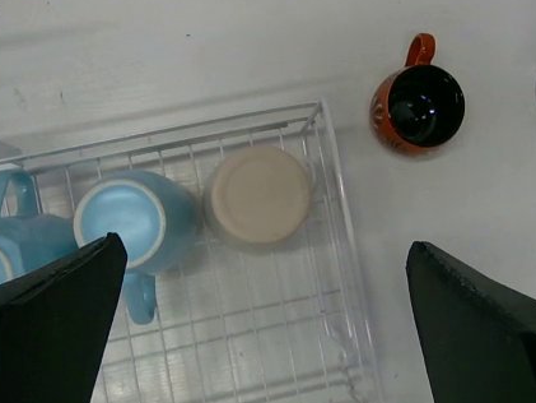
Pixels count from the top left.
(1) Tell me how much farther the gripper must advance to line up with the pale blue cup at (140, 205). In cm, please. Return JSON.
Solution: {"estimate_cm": 11.2}
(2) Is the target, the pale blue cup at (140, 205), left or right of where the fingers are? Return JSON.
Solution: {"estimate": "left"}
